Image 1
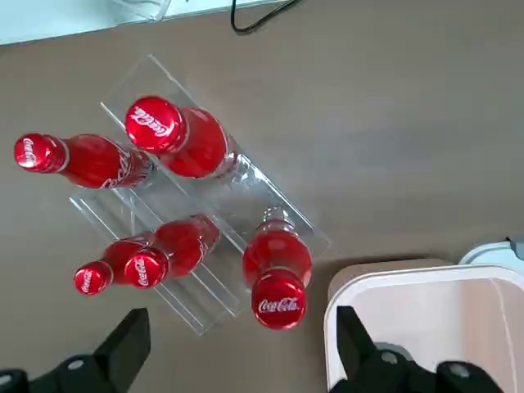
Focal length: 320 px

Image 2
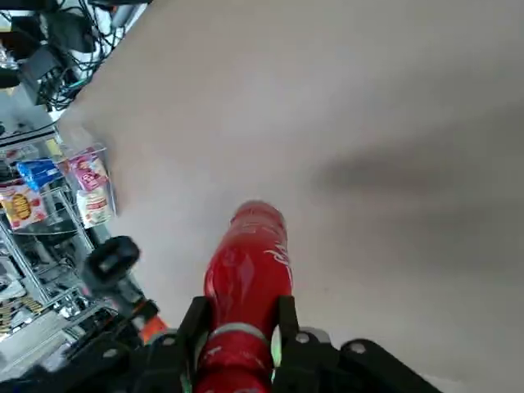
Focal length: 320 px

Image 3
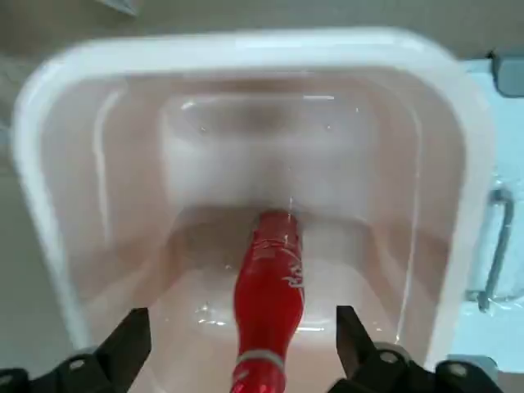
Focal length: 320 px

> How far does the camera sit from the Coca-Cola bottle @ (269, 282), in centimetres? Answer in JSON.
{"estimate_cm": 22}
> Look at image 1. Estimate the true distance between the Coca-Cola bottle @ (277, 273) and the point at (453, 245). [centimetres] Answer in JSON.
{"estimate_cm": 41}
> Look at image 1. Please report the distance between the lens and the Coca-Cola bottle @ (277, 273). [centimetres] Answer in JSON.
{"estimate_cm": 17}
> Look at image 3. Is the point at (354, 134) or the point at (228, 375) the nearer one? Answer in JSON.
{"estimate": "point at (354, 134)"}
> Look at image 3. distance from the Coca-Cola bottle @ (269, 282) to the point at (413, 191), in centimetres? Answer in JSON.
{"estimate_cm": 11}
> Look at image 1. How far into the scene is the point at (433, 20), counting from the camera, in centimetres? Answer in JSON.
{"estimate_cm": 45}
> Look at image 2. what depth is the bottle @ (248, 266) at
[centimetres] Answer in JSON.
{"estimate_cm": 16}
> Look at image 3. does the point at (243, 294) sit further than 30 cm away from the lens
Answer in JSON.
{"estimate": false}
